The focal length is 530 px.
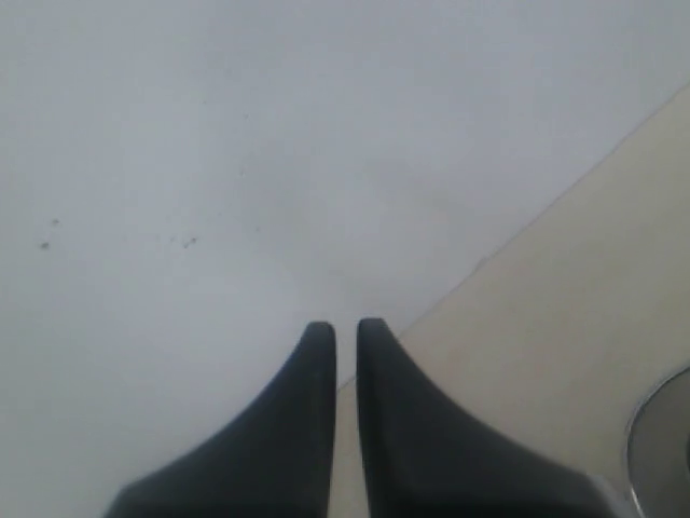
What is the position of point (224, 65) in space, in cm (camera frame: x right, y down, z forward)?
(-12.2, -17.5, 55.0)

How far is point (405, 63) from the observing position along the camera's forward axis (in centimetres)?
57.7

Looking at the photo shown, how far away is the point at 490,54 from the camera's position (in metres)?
0.614

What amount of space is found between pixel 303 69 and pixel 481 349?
0.404 metres

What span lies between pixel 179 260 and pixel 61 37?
246mm

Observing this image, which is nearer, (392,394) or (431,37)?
(392,394)

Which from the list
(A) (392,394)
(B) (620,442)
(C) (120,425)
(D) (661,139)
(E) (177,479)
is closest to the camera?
(E) (177,479)

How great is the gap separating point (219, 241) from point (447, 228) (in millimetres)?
288

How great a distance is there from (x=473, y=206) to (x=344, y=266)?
18.7 cm

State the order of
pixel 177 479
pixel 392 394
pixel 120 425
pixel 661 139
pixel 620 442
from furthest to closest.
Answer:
pixel 661 139 → pixel 120 425 → pixel 620 442 → pixel 392 394 → pixel 177 479

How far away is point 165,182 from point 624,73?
590mm

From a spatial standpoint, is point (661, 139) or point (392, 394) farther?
point (661, 139)

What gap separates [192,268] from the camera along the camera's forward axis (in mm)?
583

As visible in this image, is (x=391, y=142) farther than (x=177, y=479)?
Yes

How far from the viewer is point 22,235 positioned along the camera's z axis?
0.536 m

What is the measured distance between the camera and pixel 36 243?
53.9cm

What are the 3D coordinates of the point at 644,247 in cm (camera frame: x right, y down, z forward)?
(36.8, 1.6, 65.5)

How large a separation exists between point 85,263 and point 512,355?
0.494 meters

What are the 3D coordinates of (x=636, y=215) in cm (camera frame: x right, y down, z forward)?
(37.3, -2.5, 68.0)

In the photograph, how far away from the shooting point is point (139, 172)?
560mm

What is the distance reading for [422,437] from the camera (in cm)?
6.9

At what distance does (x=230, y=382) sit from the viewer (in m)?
0.644

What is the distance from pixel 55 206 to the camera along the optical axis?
0.543 meters
